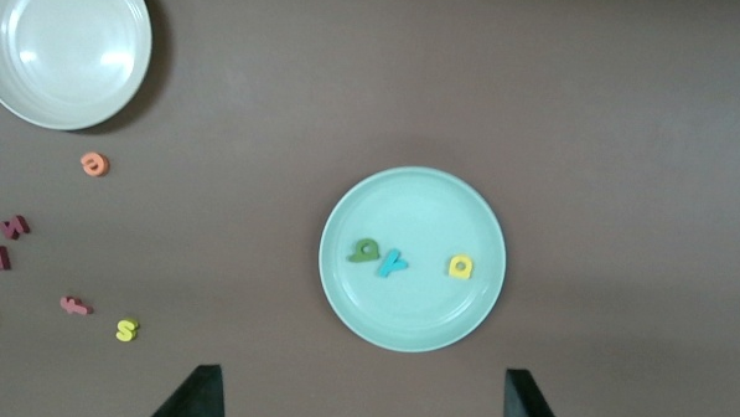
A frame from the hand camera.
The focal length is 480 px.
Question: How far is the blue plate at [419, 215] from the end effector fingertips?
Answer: 36.8cm away.

